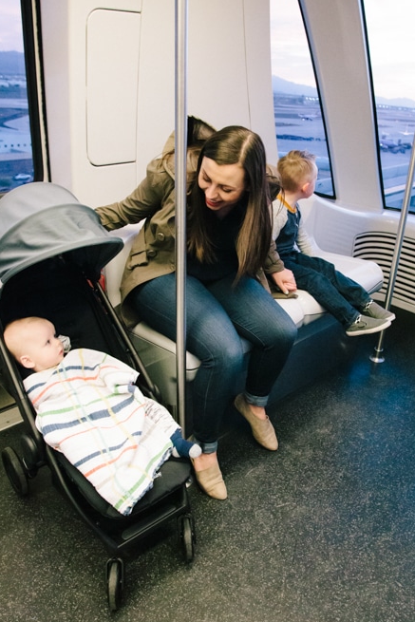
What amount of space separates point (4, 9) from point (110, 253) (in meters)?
1.29

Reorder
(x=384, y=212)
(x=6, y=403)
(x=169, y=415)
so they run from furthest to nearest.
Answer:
(x=384, y=212)
(x=6, y=403)
(x=169, y=415)

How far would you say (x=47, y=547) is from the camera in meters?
1.94

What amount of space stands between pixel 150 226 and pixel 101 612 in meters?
1.45

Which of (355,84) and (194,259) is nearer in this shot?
(194,259)

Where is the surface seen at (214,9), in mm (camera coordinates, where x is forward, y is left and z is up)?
(2802, -39, 1654)

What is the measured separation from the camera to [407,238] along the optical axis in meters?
3.89

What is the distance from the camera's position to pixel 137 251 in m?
2.27

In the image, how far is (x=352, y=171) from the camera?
429 cm

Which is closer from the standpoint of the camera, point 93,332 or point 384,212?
point 93,332

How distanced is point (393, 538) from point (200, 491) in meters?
0.81

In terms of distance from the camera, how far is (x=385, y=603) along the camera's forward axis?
68.8 inches

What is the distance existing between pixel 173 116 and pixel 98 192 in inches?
23.7

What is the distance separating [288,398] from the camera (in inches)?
113

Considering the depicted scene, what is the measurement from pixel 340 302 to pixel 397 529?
1119mm

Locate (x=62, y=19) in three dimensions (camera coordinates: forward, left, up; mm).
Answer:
(2261, 630, 1269)

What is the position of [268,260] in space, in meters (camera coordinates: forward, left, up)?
(2.55, -0.31, 0.25)

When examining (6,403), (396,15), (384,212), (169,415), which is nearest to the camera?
(169,415)

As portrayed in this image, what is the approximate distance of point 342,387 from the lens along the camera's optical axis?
2.95 metres

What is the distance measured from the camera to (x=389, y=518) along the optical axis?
82.3 inches

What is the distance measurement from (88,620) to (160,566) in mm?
295

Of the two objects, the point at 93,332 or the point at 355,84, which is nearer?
the point at 93,332

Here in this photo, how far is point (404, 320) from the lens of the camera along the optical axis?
12.6 ft
